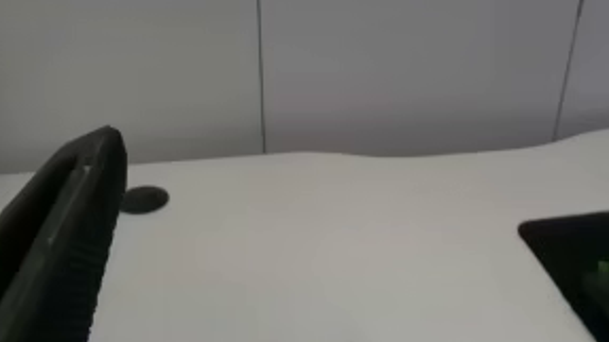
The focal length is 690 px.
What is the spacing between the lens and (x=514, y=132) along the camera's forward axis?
36.94 inches

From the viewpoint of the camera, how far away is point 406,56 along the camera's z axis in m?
0.868

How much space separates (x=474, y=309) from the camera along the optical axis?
622mm

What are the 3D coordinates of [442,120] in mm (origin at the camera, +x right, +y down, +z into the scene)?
(186, -68, 916)

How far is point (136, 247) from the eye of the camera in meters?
0.704

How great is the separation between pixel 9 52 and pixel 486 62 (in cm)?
58.2

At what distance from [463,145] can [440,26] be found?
0.175 m

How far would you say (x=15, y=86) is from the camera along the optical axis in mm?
814

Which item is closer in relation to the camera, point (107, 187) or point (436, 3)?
point (107, 187)

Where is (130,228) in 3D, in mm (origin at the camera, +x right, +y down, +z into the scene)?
(-183, 61, 731)

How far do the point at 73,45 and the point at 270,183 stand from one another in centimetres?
27.8

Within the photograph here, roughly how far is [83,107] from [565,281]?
1.910 ft

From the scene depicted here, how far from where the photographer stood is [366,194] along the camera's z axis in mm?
788

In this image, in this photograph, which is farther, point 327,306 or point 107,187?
point 327,306

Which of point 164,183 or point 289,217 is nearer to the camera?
point 289,217

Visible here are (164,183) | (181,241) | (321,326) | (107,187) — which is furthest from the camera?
(164,183)

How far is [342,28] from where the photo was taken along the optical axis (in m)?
0.839

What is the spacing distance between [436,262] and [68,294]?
0.614 metres

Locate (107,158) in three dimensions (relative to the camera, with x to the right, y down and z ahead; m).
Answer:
(-0.032, -0.002, 0.112)

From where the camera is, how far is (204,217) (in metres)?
0.750

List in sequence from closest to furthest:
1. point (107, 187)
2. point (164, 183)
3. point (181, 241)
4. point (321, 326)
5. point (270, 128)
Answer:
point (107, 187) → point (321, 326) → point (181, 241) → point (164, 183) → point (270, 128)

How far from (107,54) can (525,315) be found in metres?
0.546

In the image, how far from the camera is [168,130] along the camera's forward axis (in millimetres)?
873
